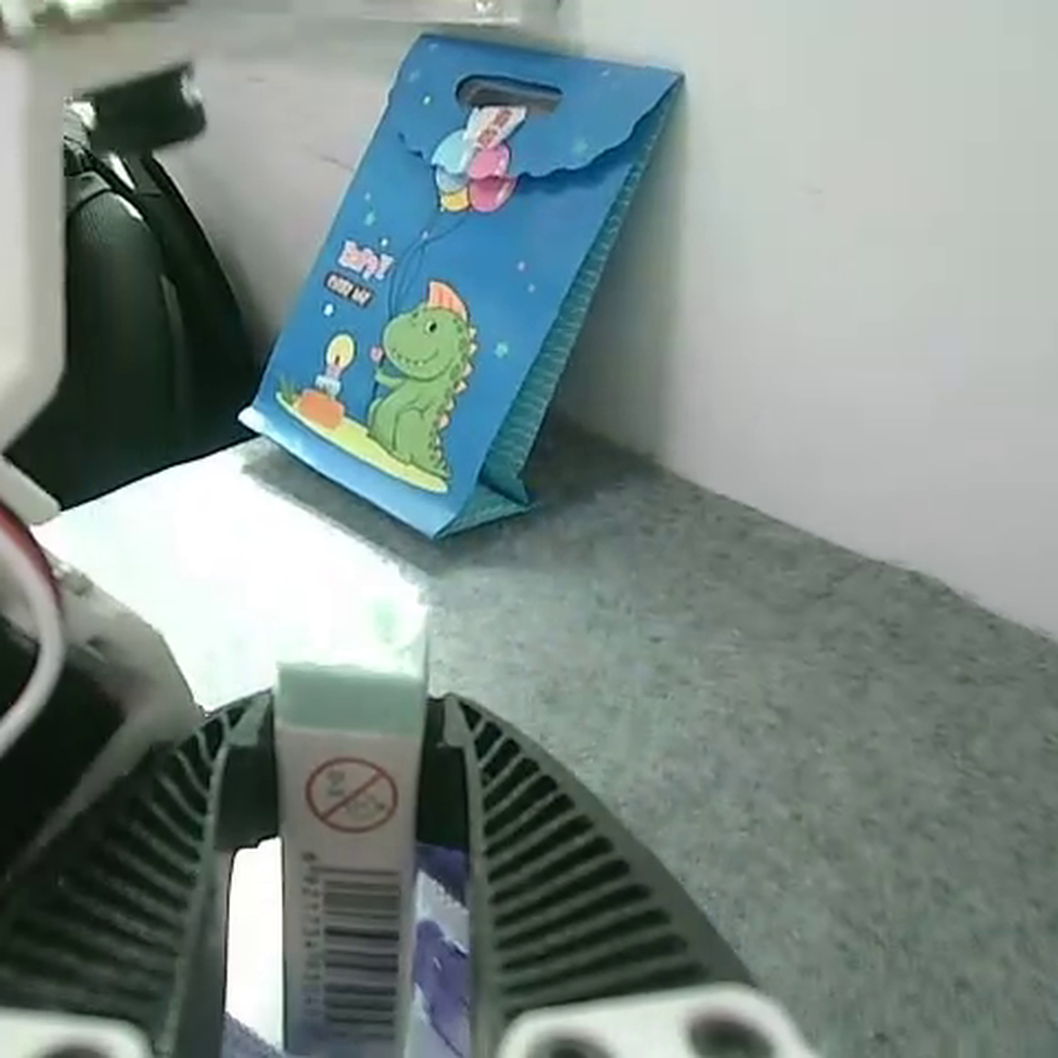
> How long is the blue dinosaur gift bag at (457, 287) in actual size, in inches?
The overall length of the blue dinosaur gift bag at (457, 287) works out to 9.7 in.
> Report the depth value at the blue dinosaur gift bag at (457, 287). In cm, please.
The z-distance from the camera to the blue dinosaur gift bag at (457, 287) is 51.2 cm.
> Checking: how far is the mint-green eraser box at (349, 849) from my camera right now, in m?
In camera coordinates, the mint-green eraser box at (349, 849) has a depth of 0.126 m.
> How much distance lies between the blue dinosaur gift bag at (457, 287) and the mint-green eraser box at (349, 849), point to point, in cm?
The vector from the blue dinosaur gift bag at (457, 287) to the mint-green eraser box at (349, 849) has a length of 42.2 cm.
